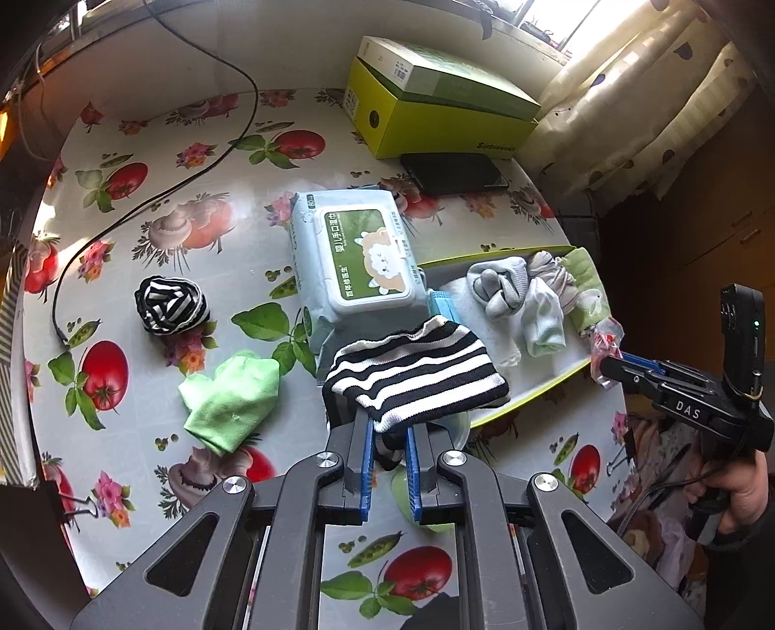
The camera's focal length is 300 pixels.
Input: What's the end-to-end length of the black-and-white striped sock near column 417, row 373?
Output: Based on the photo, the length of the black-and-white striped sock near column 417, row 373 is estimated at 7.0 cm.
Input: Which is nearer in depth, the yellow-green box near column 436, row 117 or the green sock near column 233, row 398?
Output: Of the yellow-green box near column 436, row 117 and the green sock near column 233, row 398, the lower depth value goes to the green sock.
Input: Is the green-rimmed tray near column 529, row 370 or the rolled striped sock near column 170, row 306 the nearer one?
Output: Of the green-rimmed tray near column 529, row 370 and the rolled striped sock near column 170, row 306, the camera is closer to the rolled striped sock.
